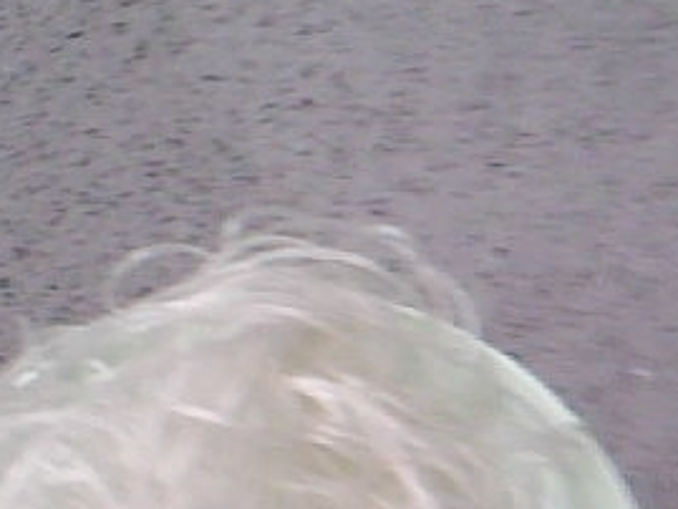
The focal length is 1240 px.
**Tell me the distance from the viewpoint to the surface at (x=144, y=31).**
37.1 cm from the camera.

**Who's farther from the camera here, the surface at (x=240, y=364) or the surface at (x=598, y=482)?**
The surface at (x=598, y=482) is the more distant one.

**Distance of the surface at (x=235, y=197) from the lens?**
34.9 cm from the camera.

